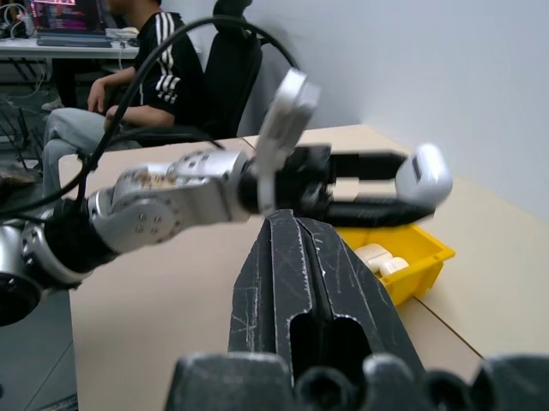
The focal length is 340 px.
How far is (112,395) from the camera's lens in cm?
29.7

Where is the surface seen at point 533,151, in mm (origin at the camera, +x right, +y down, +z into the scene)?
(478, -98, 608)

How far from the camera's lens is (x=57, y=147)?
1100 millimetres

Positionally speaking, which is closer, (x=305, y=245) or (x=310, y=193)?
(x=305, y=245)

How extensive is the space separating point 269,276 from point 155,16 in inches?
52.11

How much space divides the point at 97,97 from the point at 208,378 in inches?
56.34

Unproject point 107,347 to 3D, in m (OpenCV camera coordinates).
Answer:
(-0.162, 0.142, 0.333)

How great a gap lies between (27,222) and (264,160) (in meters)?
0.211

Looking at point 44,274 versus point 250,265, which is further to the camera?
point 44,274

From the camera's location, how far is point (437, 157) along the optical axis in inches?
8.86

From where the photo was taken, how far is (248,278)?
6.7 cm

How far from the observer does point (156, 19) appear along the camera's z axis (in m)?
1.143

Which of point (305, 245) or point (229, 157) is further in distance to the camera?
point (229, 157)

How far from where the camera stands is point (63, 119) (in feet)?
3.597

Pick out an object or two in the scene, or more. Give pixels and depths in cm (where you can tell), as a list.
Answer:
- person (150, 77)
- bin (418, 248): 43.5 cm

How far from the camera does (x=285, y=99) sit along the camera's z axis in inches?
7.92

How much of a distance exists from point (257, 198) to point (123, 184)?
0.106 metres

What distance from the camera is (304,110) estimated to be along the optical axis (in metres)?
0.208
